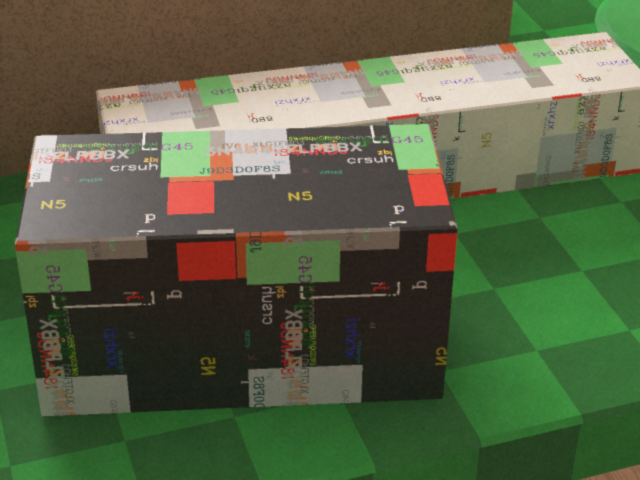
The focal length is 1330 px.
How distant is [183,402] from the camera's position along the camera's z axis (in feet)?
1.374

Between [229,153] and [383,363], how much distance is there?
8.1cm

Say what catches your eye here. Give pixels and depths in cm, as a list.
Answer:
- box (236, 268): 38.9 cm

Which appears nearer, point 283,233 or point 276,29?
point 283,233

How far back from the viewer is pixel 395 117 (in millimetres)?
489

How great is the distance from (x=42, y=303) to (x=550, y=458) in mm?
167

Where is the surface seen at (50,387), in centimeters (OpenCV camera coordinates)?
(-8.3, 4.5, 41.1)

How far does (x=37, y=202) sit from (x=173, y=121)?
101mm

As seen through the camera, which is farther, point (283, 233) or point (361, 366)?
point (361, 366)

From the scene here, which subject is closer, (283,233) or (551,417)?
(283,233)

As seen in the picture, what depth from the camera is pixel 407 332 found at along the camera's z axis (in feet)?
1.340

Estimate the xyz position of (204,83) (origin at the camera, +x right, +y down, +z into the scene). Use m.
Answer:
(-0.044, -0.060, 0.508)

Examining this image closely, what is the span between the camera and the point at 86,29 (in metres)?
0.508

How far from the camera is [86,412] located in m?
0.418

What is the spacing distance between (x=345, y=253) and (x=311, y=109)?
0.384 ft

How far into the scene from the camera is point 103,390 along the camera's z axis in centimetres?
41.3

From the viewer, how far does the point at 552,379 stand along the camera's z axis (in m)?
0.435

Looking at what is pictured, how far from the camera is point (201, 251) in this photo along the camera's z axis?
1.262 feet
